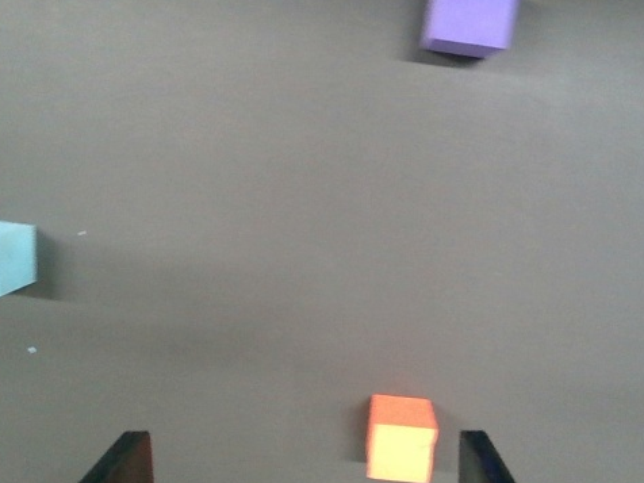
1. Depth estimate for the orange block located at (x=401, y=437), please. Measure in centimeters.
~51.2 cm
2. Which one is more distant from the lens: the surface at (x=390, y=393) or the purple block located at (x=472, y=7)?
the surface at (x=390, y=393)
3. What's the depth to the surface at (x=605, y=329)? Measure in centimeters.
~53.4 cm
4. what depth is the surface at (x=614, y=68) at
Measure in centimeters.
~48.6 cm
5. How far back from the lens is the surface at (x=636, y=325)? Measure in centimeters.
~53.1 cm
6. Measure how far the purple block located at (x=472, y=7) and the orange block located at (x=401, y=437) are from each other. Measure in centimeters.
~39.8 cm
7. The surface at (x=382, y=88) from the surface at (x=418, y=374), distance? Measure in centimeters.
~29.6 cm
